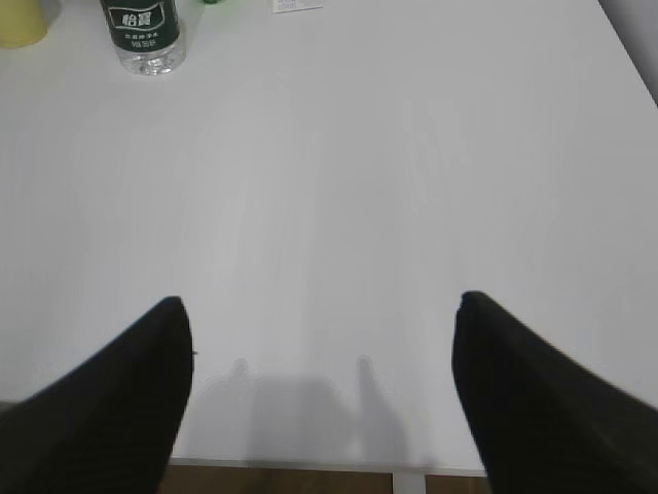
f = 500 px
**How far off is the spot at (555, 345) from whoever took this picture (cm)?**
30.1 centimeters

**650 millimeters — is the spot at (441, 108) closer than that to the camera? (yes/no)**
yes

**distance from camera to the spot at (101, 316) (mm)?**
308 millimeters

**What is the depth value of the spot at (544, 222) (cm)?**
35.3 centimeters

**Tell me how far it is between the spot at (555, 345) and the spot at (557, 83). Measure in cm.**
24.6 centimeters

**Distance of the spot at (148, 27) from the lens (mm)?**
392 millimeters

